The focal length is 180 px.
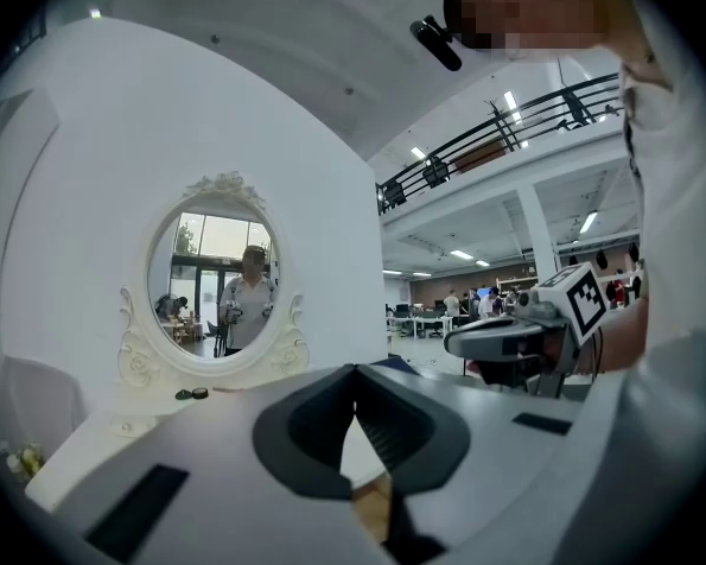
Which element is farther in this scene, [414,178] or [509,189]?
[414,178]

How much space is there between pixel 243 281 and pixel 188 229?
271 mm

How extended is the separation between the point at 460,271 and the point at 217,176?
6621 millimetres

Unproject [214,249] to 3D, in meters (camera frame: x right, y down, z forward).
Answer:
(-0.486, -0.111, 0.529)

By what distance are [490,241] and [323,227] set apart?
198.09 inches

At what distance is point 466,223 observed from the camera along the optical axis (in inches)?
119.39

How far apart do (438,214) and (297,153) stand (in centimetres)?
249.6

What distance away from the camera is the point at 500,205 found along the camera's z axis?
227.3 centimetres

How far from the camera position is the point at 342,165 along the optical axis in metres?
0.921

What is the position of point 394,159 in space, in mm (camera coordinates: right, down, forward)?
(1232, -3611, 4567)

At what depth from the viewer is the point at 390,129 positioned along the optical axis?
11.211 feet

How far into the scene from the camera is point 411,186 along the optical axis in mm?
3321

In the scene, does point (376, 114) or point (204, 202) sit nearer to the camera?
point (204, 202)

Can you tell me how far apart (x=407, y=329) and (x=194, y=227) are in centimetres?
638.3

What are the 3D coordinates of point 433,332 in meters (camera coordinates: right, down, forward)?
(2.745, 1.734, 5.733)

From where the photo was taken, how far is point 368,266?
951 mm

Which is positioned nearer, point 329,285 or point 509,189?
point 329,285

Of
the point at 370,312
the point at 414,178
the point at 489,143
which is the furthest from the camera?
the point at 414,178

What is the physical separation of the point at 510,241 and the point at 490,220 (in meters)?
1.974

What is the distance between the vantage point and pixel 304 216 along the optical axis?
725 mm

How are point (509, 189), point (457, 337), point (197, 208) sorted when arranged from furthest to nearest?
point (509, 189)
point (197, 208)
point (457, 337)

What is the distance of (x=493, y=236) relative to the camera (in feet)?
12.041

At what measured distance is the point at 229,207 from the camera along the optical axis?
546mm
